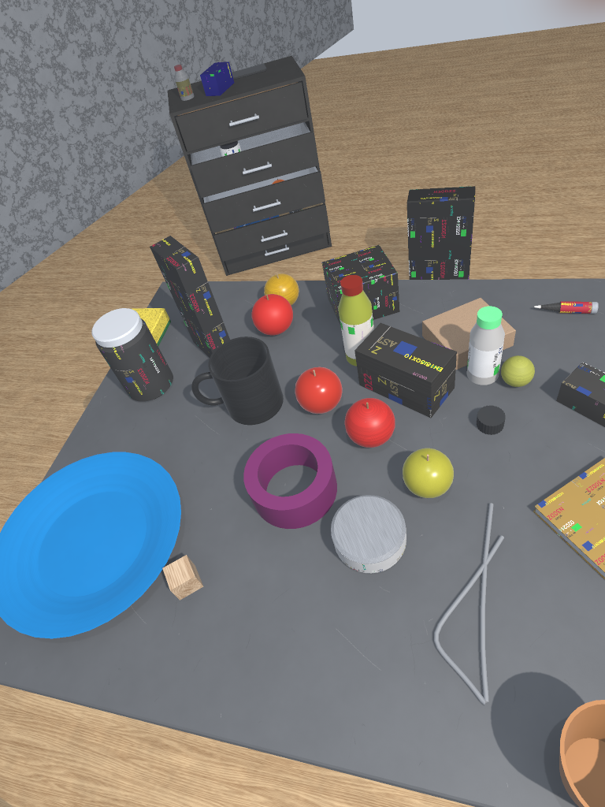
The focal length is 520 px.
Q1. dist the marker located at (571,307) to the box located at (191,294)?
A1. 56.4 cm

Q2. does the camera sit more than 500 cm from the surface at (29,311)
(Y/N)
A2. N

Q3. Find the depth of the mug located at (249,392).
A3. 71.4 cm

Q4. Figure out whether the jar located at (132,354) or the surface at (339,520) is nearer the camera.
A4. the surface at (339,520)

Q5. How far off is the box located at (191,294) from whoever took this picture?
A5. 75.1 cm

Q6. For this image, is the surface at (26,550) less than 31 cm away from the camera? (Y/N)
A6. N

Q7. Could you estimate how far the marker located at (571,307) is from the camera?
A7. 78.4 cm

